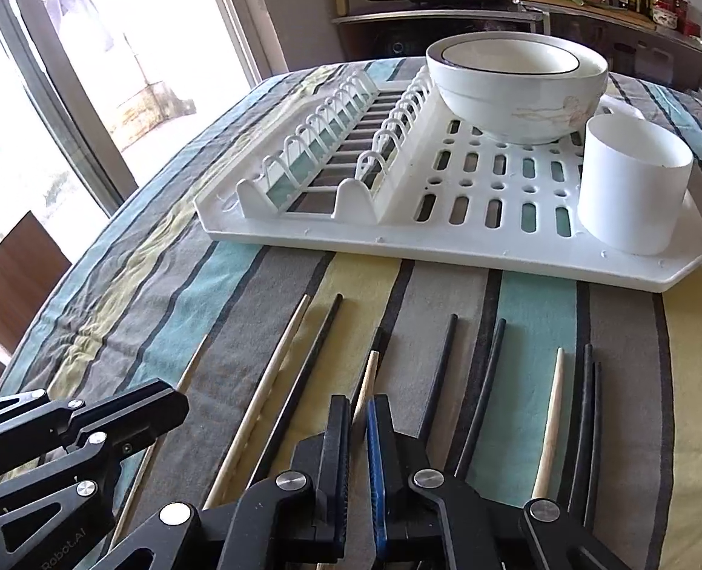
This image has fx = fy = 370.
Find the real distance, not the image one, between pixel 76,470 and pixel 82,229. Tell me briefly.
101.5 cm
Quick one: depth of pixel 113,65? Tell me briefly.
Roughly 199.0 cm.
distance camera pixel 593,137
Tell me briefly.
I'd say 15.5 cm.
